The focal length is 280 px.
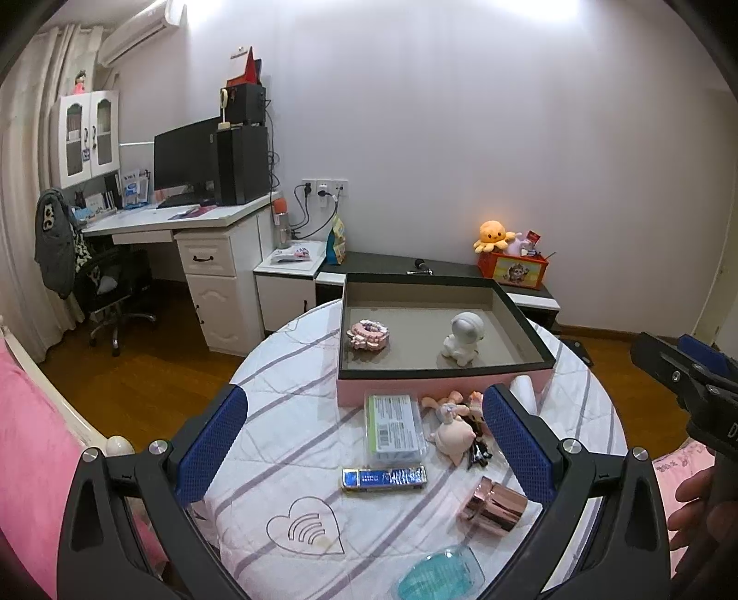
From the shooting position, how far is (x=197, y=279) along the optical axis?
112.7 cm

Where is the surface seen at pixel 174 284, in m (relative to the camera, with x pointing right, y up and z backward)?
(-1.451, 0.150, -1.850)

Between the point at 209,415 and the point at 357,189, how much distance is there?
143.1 cm

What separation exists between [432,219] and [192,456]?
1.476 m

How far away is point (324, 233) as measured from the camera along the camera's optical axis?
1506mm

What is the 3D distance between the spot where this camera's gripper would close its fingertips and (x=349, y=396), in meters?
0.195

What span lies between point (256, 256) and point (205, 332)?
0.485 m

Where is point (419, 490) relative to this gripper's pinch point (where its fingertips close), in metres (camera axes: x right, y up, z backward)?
(0.056, -0.145, -0.097)

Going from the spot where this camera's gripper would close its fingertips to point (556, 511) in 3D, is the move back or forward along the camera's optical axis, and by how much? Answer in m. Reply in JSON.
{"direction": "back", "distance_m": 0.091}

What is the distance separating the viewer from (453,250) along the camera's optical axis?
4.800ft

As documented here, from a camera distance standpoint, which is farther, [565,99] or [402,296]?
[565,99]

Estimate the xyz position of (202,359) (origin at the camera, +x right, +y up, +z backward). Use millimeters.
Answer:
(-844, -295, -1315)

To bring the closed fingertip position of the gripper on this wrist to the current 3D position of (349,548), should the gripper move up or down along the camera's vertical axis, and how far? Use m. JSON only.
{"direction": "down", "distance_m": 0.173}

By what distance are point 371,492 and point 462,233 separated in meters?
1.404

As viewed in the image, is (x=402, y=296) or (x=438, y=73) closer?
(x=402, y=296)

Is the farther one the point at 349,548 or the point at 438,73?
the point at 438,73

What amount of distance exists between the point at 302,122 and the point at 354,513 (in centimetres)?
152.4

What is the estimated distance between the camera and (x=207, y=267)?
1092mm

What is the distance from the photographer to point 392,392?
302 mm

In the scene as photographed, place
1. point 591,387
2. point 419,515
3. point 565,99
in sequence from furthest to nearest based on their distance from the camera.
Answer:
1. point 565,99
2. point 591,387
3. point 419,515

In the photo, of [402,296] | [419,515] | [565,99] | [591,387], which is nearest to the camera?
[419,515]

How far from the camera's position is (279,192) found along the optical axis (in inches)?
55.03

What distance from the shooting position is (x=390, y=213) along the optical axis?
141.3cm

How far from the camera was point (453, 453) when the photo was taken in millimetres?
255

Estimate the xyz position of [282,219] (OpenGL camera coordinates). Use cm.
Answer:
(-41.0, 43.1, -137.7)

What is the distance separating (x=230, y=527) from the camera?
17.9 centimetres

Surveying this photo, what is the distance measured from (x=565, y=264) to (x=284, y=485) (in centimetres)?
177.8
